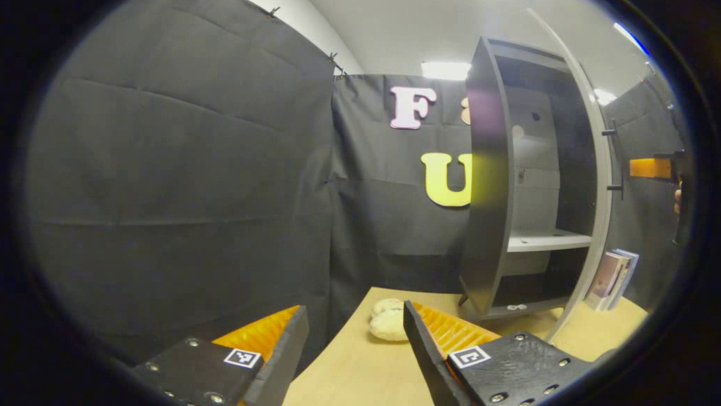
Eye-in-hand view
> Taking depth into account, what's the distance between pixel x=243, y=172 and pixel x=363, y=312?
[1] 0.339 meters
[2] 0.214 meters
[2]
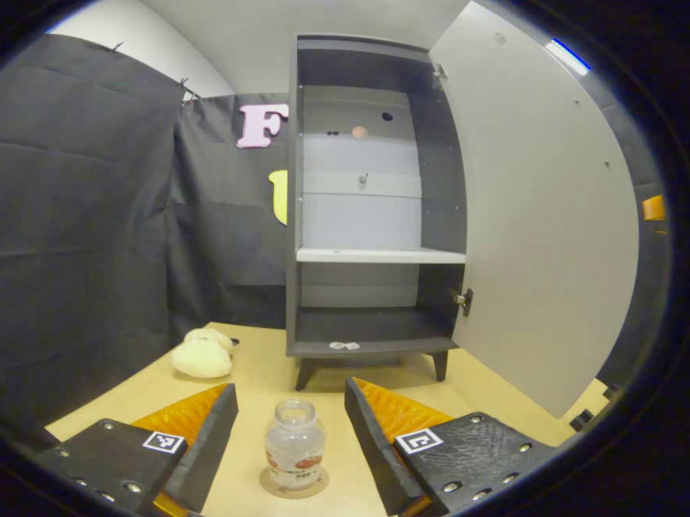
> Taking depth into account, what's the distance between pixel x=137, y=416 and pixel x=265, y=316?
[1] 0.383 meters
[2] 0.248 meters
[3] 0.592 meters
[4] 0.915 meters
[2]
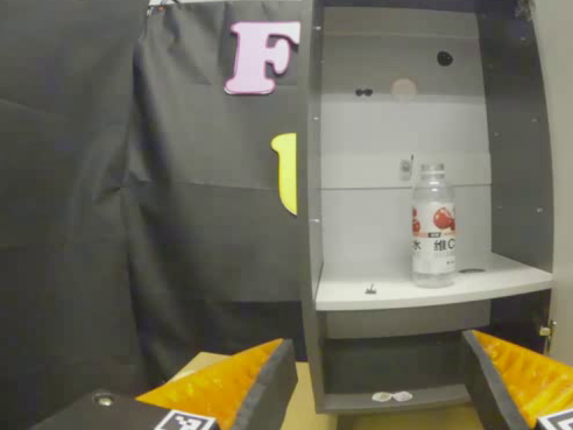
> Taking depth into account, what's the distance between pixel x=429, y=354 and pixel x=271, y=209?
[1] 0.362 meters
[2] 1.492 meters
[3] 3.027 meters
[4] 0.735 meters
[4]
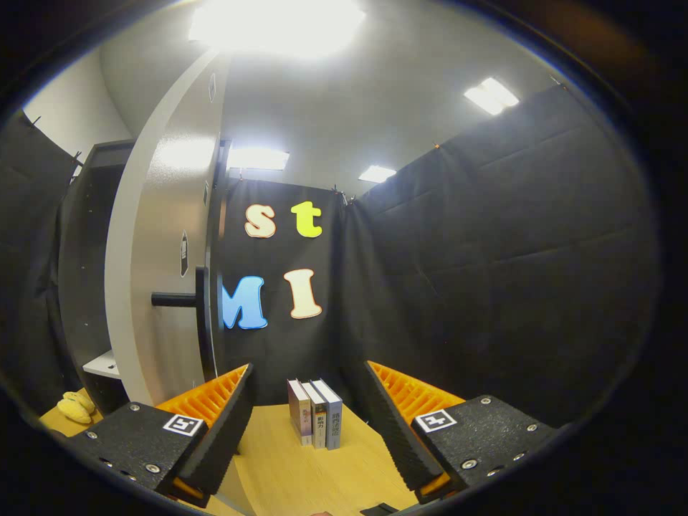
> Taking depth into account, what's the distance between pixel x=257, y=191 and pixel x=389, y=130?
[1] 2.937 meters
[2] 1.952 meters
[2]
